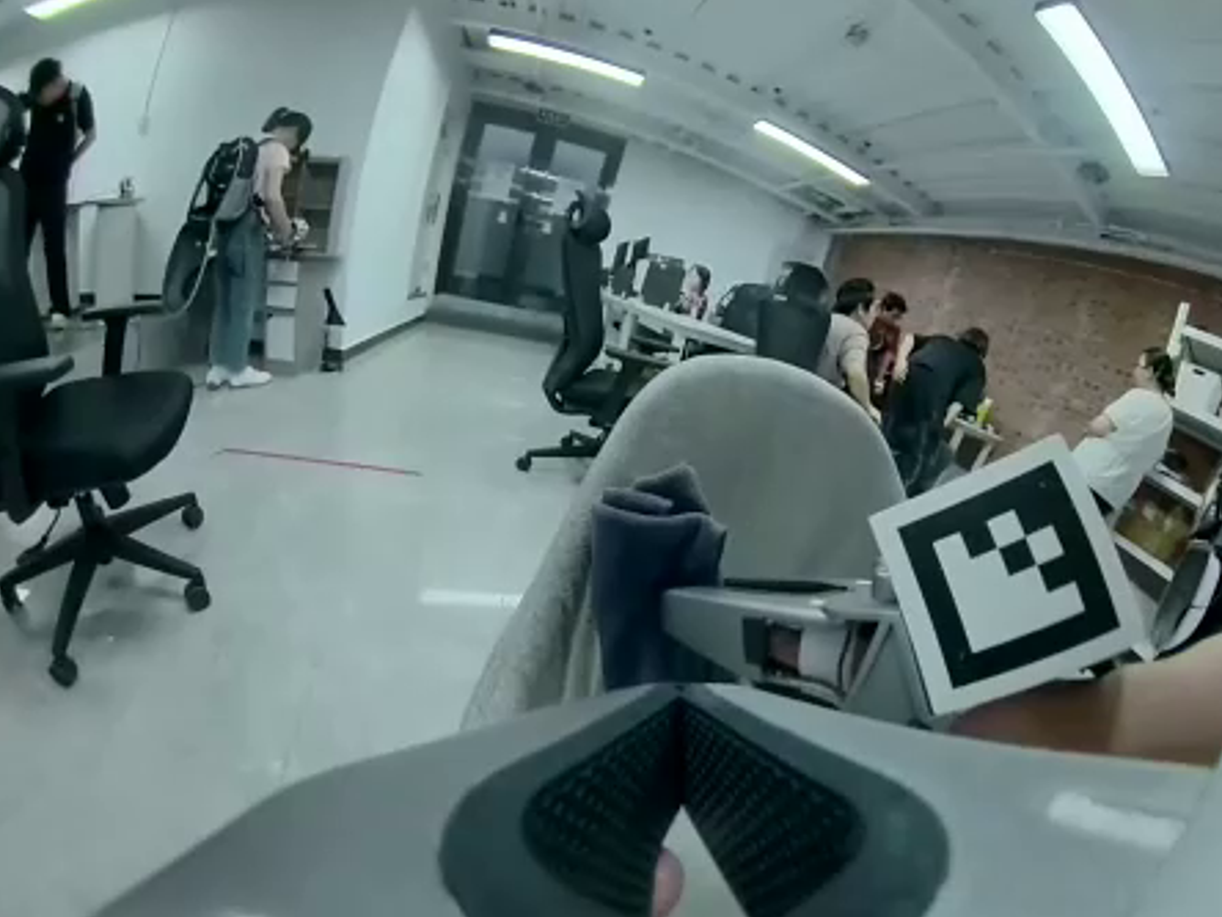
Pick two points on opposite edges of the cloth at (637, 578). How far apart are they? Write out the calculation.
Actual span ≈ 6.6 cm
Edges: (593, 578), (719, 578)
Span in the image = 719 − 593 = 126 px
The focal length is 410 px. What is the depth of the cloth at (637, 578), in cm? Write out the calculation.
Depth = focal length × actual span ÷ span in the image = 410 × 6.6 ÷ 126 = 21.5 cm
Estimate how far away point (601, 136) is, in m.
3.602
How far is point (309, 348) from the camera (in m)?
1.953
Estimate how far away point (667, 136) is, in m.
3.651
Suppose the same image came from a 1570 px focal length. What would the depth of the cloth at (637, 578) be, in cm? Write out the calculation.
Depth = focal length × actual span ÷ span in the image = 1570 × 6.6 ÷ 126 = 82.2 cm
